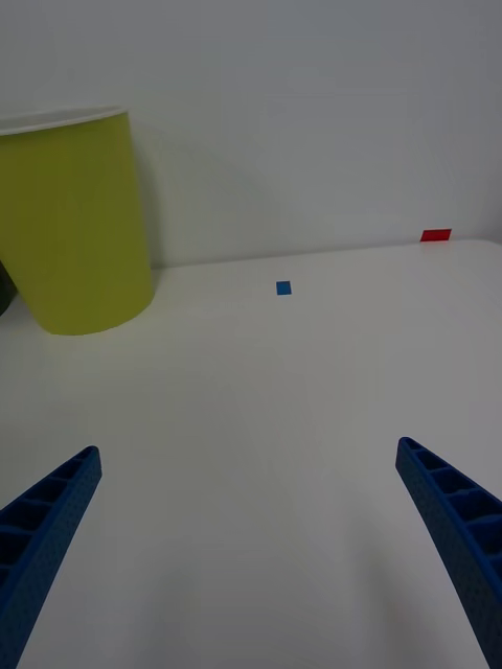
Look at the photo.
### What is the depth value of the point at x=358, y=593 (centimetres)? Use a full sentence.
The z-distance from the camera to the point at x=358, y=593 is 24.0 centimetres.

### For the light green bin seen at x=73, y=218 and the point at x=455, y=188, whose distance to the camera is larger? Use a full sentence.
Looking at the light green bin seen at x=73, y=218 and the point at x=455, y=188, the one further back is the point at x=455, y=188.

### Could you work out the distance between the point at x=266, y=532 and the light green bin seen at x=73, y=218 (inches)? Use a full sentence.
distance from the point at x=266, y=532 to the light green bin seen at x=73, y=218 is roughly 14.3 inches

